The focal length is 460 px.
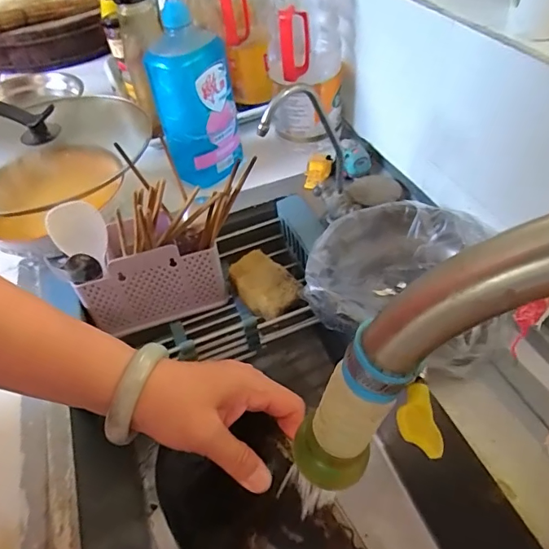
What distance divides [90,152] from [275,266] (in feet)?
1.102

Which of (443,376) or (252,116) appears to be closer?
(443,376)

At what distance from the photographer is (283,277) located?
62.5 cm

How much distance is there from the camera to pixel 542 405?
0.446m

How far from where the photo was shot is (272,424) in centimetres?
34.0

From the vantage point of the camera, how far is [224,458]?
1.002 feet

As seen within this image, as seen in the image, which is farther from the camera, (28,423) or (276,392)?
(28,423)

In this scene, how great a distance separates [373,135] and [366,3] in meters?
0.211

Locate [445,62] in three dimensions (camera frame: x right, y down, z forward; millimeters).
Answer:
(197, -245, 530)

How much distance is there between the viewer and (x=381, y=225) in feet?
1.873

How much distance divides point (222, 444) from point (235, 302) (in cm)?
36.5

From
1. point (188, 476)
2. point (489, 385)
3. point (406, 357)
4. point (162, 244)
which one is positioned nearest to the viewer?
point (406, 357)

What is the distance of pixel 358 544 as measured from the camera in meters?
0.296

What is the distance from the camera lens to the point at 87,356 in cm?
31.2

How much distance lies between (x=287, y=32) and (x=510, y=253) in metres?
0.631

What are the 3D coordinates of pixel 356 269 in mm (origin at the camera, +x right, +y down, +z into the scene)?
(97, -6, 544)

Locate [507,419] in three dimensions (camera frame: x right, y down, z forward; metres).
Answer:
(0.219, 0.136, 0.431)

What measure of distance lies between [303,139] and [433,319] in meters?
0.637

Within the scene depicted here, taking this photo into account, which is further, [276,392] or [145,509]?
[145,509]

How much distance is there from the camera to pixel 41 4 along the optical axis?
1.102 metres

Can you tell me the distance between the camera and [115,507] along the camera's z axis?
58.3 cm

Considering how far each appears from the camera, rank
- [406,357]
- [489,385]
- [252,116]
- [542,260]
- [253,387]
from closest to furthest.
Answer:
1. [542,260]
2. [406,357]
3. [253,387]
4. [489,385]
5. [252,116]

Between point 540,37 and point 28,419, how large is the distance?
618 millimetres
